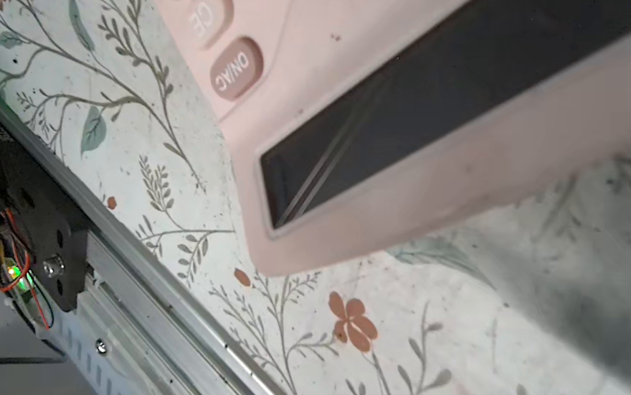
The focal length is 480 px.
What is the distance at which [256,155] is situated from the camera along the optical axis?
4.20 inches

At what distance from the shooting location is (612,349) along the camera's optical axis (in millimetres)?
110

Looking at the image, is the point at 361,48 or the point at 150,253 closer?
the point at 361,48

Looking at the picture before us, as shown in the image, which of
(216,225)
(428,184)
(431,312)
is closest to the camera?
(428,184)

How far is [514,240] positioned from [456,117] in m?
0.054

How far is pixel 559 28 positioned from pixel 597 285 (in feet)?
0.217

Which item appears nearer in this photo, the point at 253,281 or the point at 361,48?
the point at 361,48

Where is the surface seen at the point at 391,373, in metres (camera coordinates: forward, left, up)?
(0.152, -0.024, -0.051)

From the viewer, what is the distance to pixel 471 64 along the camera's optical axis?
72 millimetres

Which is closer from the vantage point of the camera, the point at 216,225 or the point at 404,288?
the point at 404,288

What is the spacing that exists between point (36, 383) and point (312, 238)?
38.1cm

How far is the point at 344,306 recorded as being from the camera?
0.157m

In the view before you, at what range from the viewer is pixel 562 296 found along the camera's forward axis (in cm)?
11.4

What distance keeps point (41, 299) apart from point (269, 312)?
0.668 feet

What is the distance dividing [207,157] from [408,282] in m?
0.086

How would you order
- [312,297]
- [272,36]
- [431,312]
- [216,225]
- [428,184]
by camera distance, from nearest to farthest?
[428,184] < [272,36] < [431,312] < [312,297] < [216,225]

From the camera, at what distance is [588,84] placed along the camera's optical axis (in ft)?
0.205

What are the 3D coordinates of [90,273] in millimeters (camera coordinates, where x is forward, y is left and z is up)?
(275, 129, -40)

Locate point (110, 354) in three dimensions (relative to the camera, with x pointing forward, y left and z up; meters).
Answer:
(0.274, 0.117, -0.083)

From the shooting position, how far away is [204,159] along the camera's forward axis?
7.09 inches

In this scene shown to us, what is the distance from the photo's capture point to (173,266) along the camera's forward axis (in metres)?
0.213

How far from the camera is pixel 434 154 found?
0.077 m
